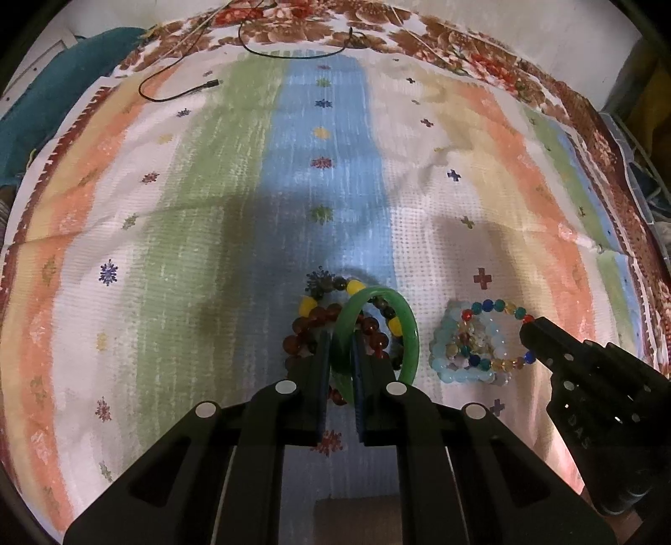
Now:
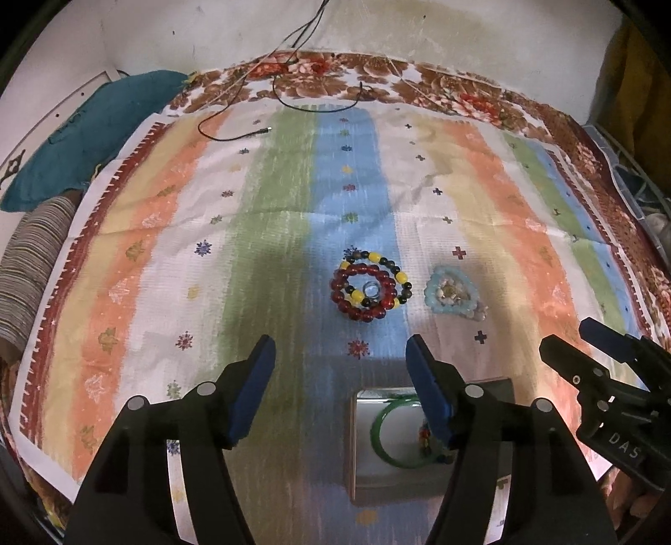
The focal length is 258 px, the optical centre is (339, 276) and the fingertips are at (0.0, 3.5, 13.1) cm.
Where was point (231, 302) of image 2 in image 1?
[144, 364]
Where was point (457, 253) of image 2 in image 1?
[480, 278]
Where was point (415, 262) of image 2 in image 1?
[420, 297]
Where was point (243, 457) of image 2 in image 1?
out of view
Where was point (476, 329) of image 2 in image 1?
[493, 397]
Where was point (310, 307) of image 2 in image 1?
[251, 379]
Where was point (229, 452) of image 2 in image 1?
out of view
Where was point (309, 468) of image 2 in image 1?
out of view
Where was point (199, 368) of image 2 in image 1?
[124, 452]
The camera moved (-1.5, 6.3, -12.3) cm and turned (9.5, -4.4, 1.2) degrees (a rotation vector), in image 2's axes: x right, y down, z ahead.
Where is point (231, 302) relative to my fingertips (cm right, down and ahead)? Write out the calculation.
Same point in image 1: (144, 364)
Lens distortion: too large to triangulate
Depth by eye ≈ 26.1 cm
Right of the camera ≈ -11.7 cm
Down from the camera ≈ 2.8 cm
Offset = (right, down, depth) − fingertips = (-11.7, 2.8, 26.1) − (0.0, 3.5, 13.1) = (-11.7, -0.7, 13.0) cm
Between the fingers? no
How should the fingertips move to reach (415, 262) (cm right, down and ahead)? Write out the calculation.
Same point in image 1: (420, 297)
Lens distortion: small
Without the rotation = (420, 297) rotated by (-9.5, 4.4, -1.2) degrees = (446, 340)
Shift in y = 340 − 262 = 78 px
Pixels from centre = 340 − 276 = 64 px
Depth = (focal length × move down − pixels from centre × move ahead) ÷ shift = (258 × 6.3 − 64 × (-12.3)) ÷ 78 = (1625.4 − (-787.2)) ÷ 78 = 2412.6 ÷ 78 = 30.9 cm
Right of the camera ≈ 9.4 cm
Down from the camera ≈ -1.8 cm
Offset = (right, down, depth) − fingertips = (9.4, -1.8, 30.9) − (0.0, 3.5, 13.1) = (9.4, -5.3, 17.8) cm
Between the fingers? no
